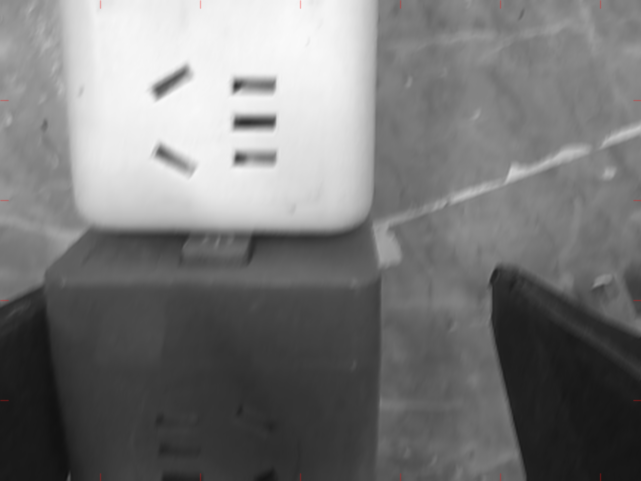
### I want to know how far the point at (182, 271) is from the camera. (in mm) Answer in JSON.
{"estimate_mm": 110}

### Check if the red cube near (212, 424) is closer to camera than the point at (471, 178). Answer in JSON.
{"estimate": true}

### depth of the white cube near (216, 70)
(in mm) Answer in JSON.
{"estimate_mm": 108}

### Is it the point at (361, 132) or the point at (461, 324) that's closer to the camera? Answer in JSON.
{"estimate": "point at (361, 132)"}

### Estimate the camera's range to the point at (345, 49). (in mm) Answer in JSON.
{"estimate_mm": 109}

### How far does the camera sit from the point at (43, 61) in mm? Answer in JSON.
{"estimate_mm": 166}

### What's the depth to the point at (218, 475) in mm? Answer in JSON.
{"estimate_mm": 117}

